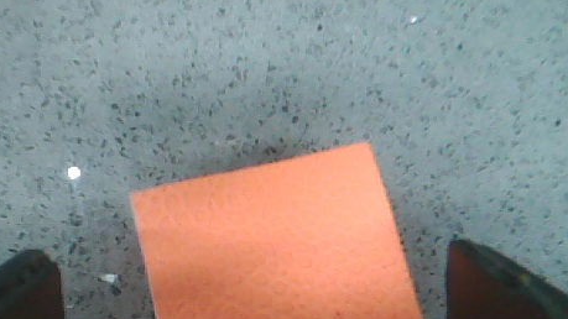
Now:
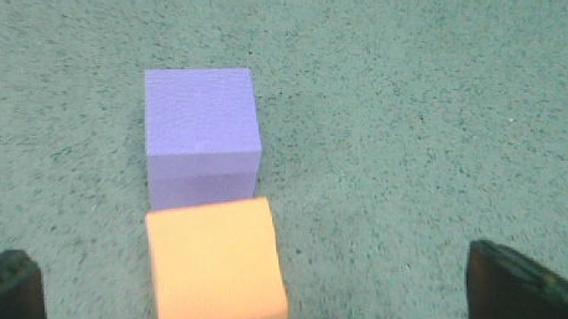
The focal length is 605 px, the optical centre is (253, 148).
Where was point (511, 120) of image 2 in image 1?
[416, 23]
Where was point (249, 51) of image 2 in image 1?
out of view
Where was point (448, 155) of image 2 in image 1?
[274, 78]
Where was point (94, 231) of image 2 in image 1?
out of view
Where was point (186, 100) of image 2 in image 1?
out of view
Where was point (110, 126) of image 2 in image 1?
out of view
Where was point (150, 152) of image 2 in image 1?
out of view
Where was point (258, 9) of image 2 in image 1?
out of view
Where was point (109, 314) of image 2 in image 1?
out of view
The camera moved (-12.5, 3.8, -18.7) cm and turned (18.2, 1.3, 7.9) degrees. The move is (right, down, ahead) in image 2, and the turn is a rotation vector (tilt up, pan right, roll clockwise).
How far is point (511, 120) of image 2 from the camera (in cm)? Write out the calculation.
Match in image 1: (416, 23)
Lens distortion: small
Without the rotation = (416, 23) rotated by (-18.2, -1.3, -7.9) degrees = (393, 197)
Disparity in x = 393 − 511 = -118 px
Pixels from centre = 393 − 253 = 140 px
Depth = (focal length × move right − pixels from centre × move ahead) / disparity = (605 × (-12.5) − 140 × (-18.7)) / (-118) = (-7562.5 − (-2618)) / (-118) = -4944.5 / (-118) = 41.9 cm
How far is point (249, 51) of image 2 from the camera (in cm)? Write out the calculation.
Match in image 1: out of view, so can't triangulate
Depth by eye ≈ 43.9 cm
